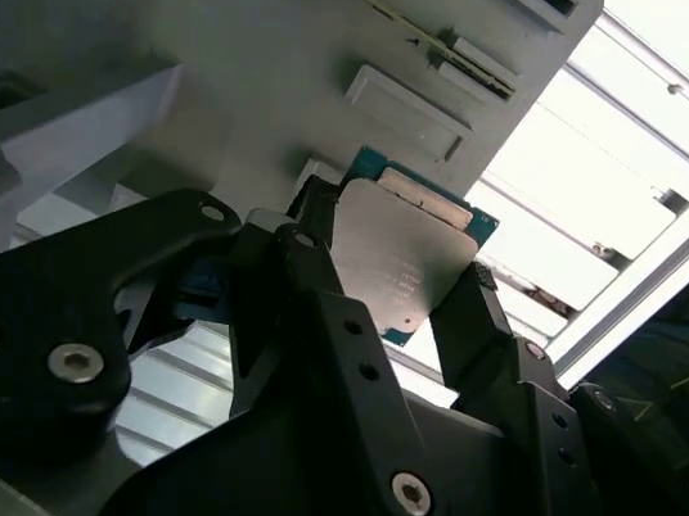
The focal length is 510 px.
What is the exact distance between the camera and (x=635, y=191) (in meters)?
0.250

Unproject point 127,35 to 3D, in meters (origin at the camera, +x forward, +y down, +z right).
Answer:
(0.222, -0.096, -0.093)

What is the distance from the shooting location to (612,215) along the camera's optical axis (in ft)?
0.839

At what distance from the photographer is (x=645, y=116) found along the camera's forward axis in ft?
0.761

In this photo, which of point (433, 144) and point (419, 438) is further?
point (433, 144)

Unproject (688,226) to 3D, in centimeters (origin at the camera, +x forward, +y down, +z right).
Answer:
(25.5, -1.6, 17.7)

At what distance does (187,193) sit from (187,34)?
0.140 meters

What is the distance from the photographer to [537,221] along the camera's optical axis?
0.852ft

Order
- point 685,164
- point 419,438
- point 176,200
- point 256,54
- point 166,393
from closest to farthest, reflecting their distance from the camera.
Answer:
point 419,438, point 176,200, point 256,54, point 685,164, point 166,393

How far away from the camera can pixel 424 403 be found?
0.090 m

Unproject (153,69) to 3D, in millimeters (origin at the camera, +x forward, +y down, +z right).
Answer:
(211, -77, -78)

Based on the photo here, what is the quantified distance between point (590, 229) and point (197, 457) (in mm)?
248

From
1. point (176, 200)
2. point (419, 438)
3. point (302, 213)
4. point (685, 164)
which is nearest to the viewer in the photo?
point (419, 438)

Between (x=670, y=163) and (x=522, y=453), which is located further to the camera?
(x=670, y=163)

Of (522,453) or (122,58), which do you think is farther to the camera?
(122,58)

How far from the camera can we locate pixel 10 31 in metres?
0.225

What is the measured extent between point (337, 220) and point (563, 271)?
0.179 meters

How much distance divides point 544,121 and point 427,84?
0.059 metres

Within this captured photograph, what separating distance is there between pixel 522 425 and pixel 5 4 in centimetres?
25.8

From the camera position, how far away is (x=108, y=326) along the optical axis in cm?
7.2

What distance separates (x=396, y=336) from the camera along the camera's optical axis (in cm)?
16.3

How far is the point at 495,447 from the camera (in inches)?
3.48
